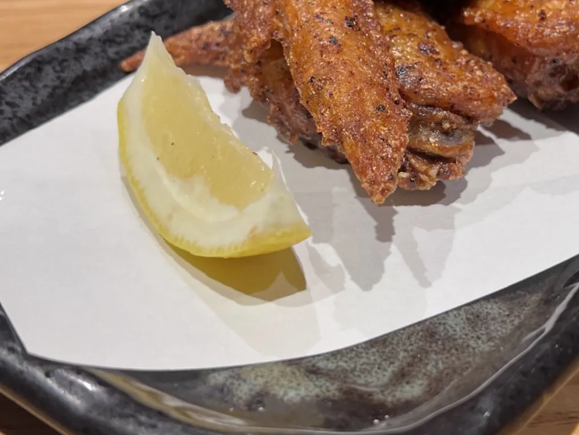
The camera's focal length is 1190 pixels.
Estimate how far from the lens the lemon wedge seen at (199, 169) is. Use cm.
Approximately 26.9 centimeters.
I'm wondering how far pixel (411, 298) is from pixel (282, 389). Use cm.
Approximately 3.7 centimeters.
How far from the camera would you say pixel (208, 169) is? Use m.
Approximately 0.268 meters.
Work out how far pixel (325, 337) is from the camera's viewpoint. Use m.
Approximately 0.259 meters.
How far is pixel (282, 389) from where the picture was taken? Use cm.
Approximately 24.7 centimeters.
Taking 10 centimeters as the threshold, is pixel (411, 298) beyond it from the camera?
Yes.
